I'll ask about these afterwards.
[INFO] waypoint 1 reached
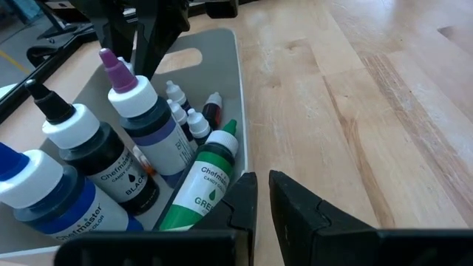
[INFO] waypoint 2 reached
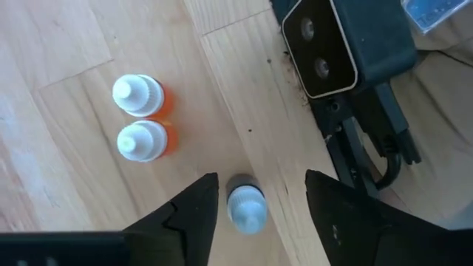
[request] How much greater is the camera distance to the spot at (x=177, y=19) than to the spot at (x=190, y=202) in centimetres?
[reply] Around 5.4 centimetres
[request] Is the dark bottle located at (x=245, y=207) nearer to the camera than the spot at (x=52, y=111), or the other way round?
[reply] The dark bottle located at (x=245, y=207)
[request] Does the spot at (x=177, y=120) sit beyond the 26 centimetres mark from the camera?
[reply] No
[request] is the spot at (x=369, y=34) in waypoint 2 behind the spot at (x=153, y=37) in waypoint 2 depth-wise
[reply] No
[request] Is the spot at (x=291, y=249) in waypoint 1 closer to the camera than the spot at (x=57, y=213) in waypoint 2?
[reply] Yes
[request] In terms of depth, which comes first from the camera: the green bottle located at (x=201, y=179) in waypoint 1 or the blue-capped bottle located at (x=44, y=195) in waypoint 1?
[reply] The blue-capped bottle
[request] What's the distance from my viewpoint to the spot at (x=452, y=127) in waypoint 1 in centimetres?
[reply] Around 18.7 centimetres
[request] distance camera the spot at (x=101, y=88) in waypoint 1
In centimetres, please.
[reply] Around 22.3 centimetres
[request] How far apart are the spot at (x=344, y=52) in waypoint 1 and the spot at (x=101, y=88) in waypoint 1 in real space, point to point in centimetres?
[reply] Around 27.4 centimetres
